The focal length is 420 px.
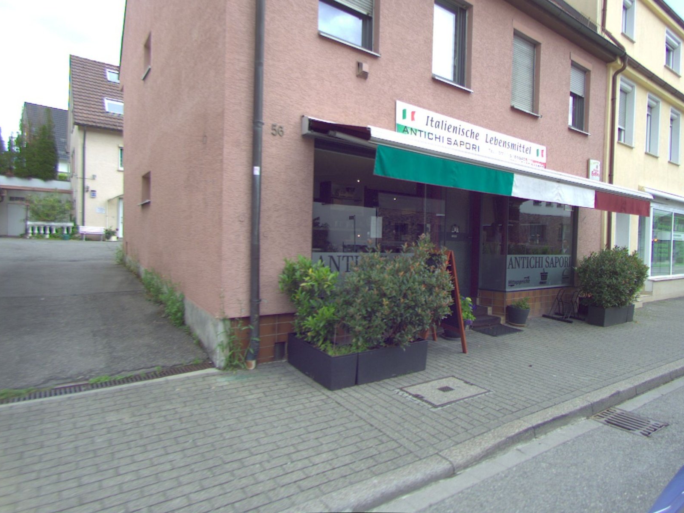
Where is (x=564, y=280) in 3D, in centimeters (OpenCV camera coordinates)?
(487, 50, 909)

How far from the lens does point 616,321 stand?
7850 millimetres

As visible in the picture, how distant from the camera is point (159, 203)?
287 inches

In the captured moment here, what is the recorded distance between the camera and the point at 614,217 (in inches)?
384

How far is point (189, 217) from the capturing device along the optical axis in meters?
5.72

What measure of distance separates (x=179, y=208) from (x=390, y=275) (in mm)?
3419

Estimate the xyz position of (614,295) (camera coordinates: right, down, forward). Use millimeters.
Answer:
(5045, 696, 7669)

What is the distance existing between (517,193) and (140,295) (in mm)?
6202

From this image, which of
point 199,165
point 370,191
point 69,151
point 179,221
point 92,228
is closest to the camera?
point 199,165

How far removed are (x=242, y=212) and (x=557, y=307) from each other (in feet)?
23.0

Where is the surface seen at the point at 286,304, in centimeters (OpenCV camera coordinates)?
(-64, 54, 501)

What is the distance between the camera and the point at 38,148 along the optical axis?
28.9 m

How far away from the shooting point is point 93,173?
24356 millimetres

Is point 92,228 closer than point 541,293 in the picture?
No

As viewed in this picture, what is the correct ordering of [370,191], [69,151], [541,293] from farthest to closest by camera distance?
[69,151] → [370,191] → [541,293]

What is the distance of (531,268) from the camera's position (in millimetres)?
9841

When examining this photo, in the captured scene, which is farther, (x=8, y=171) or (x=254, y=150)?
(x=8, y=171)

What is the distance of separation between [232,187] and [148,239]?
4279 mm

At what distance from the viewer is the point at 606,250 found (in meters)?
7.83

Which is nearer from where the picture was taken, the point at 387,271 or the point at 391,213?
the point at 387,271

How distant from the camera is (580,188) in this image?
20.9 feet

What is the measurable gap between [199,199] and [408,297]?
285 cm

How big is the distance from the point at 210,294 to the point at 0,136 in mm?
31721
